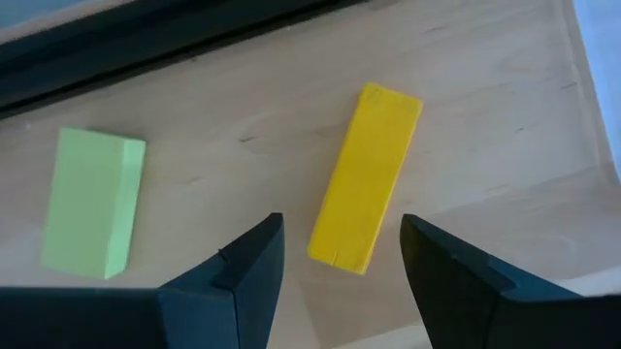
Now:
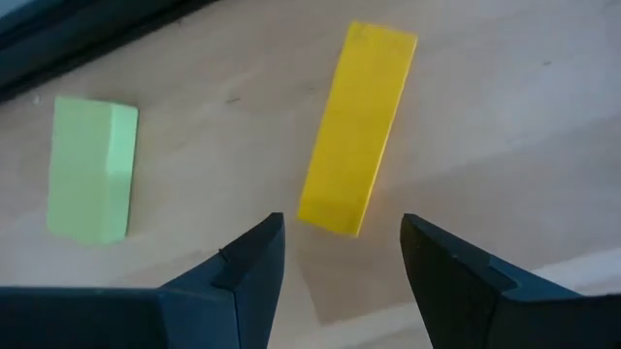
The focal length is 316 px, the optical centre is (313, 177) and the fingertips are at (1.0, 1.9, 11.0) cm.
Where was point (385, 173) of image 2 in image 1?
[389, 216]
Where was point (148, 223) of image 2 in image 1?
[149, 257]
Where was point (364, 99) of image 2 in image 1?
[376, 152]
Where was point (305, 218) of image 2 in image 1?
[314, 256]
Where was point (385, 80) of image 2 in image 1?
[395, 138]
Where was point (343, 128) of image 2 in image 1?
[356, 177]
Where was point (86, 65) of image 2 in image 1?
[89, 94]
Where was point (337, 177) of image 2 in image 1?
[348, 221]
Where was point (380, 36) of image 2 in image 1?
[392, 98]
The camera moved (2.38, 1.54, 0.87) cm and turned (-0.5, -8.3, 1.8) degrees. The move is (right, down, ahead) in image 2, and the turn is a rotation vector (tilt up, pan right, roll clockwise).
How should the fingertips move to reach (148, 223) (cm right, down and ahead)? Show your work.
In image 1: (149, 257)
Lens distortion: small
With the camera's turn undone = (149, 257) rotated by (0.5, 8.3, -1.8) degrees = (206, 253)
Disparity in x = 206 - 148 = 58 px
Pixels from centre = 206 - 313 = -107 px
Depth = (focal length * move right - pixels from centre * move ahead) / disparity = (316 * 2.38 - (-107) * 0.87) / 58 = (752.08 - (-93.09)) / 58 = 845.17 / 58 = 14.6 cm
Right of the camera = (x - centre x) * depth / focal length = (148 - 313) * 14.6 / 316 = -7.6 cm
Down from the camera = (y - centre y) * depth / focal length = (223 - 177) * 14.6 / 316 = 2.1 cm
Offset = (right, down, depth) - fingertips = (-7.6, 2.1, 14.6) - (1.0, 1.9, 11.0) = (-8.6, 0.2, 3.6) cm
Between the fingers? no
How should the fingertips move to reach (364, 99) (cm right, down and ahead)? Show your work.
In image 1: (376, 152)
Lens distortion: small
With the camera's turn undone = (376, 152) rotated by (0.5, 8.3, -1.8) degrees = (425, 145)
Disparity in x = 425 - 364 = 61 px
Pixels from centre = 425 - 313 = 112 px
Depth = (focal length * move right - pixels from centre * move ahead) / disparity = (316 * 2.38 - 112 * 0.87) / 61 = (752.08 - 97.44) / 61 = 654.64 / 61 = 10.7 cm
Right of the camera = (x - centre x) * depth / focal length = (364 - 313) * 10.7 / 316 = 1.7 cm
Down from the camera = (y - centre y) * depth / focal length = (99 - 177) * 10.7 / 316 = -2.6 cm
Offset = (right, down, depth) - fingertips = (1.7, -2.6, 10.7) - (1.0, 1.9, 11.0) = (0.7, -4.5, -0.3) cm
Between the fingers? no
